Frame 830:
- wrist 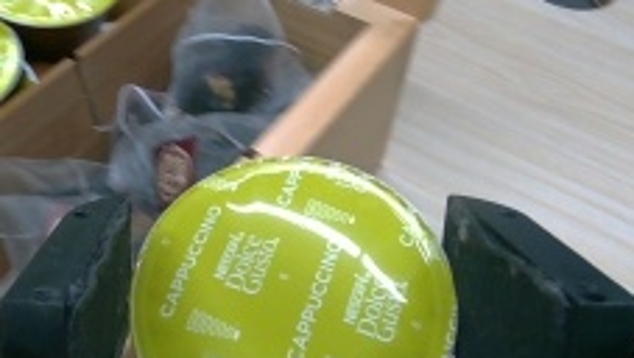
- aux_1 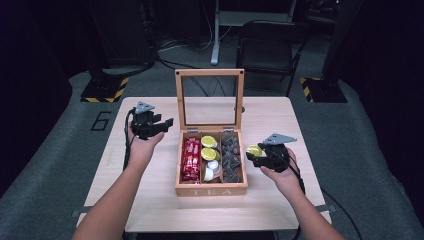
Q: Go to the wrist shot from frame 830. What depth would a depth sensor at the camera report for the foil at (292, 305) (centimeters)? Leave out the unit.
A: 8.5
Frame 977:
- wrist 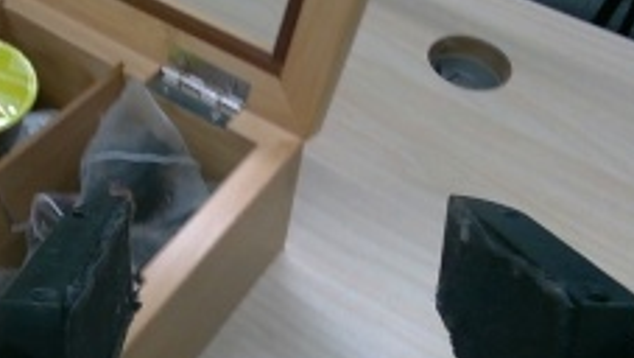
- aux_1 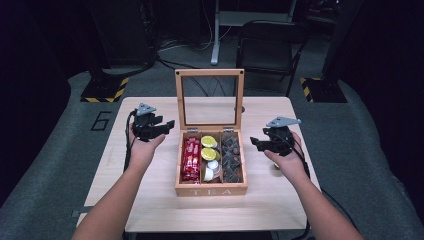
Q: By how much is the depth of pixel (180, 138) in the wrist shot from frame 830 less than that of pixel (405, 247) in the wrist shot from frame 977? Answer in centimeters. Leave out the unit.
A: 12.1
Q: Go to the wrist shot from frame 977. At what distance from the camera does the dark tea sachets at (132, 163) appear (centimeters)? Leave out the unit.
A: 20.9
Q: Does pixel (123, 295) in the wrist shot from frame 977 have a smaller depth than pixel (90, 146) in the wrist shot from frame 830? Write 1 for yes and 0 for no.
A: 1
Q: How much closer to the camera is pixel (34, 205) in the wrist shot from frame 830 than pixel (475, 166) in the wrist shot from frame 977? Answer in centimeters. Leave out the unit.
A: 16.2
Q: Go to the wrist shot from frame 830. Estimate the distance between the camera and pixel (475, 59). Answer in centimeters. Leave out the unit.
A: 31.3
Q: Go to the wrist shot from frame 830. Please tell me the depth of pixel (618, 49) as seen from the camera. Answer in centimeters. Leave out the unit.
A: 32.7
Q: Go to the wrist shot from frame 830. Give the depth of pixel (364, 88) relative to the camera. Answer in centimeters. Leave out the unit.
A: 19.0
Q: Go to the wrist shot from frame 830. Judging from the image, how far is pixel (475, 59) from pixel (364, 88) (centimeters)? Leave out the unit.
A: 14.1
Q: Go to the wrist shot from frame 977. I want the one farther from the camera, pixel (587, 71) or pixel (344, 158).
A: pixel (587, 71)
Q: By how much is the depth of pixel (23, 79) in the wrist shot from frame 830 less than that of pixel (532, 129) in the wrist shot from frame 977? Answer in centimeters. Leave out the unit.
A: 15.8
